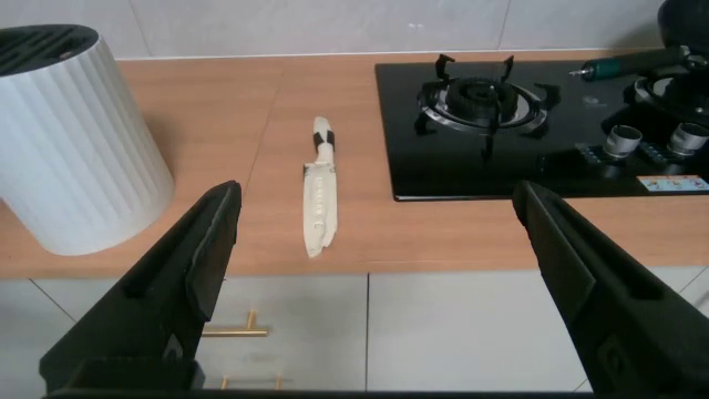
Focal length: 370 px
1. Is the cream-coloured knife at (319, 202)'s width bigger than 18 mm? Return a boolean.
True
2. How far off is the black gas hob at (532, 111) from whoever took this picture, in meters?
0.609
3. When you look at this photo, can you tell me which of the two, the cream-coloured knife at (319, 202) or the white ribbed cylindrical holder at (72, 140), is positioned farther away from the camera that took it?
cream-coloured knife
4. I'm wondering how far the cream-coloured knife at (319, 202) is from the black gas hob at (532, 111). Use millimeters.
408
